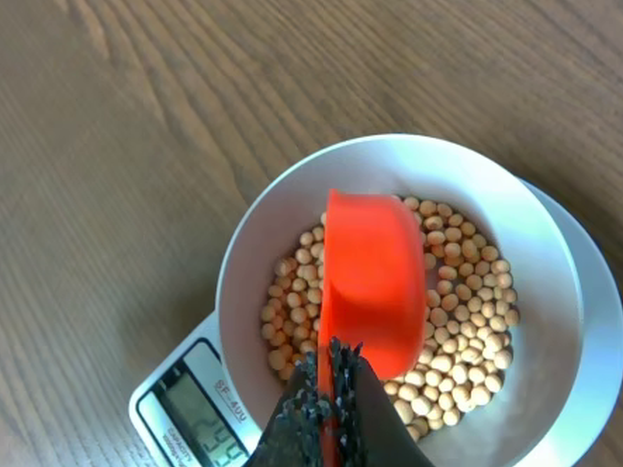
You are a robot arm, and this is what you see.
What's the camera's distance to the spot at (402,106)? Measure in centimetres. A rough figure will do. 26 centimetres
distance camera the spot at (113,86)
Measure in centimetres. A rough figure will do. 31 centimetres
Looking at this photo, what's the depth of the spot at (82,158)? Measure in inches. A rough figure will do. 12 inches
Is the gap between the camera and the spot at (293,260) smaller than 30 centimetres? yep
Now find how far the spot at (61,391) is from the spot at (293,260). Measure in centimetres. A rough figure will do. 18 centimetres
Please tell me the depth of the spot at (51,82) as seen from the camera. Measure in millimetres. 322 millimetres
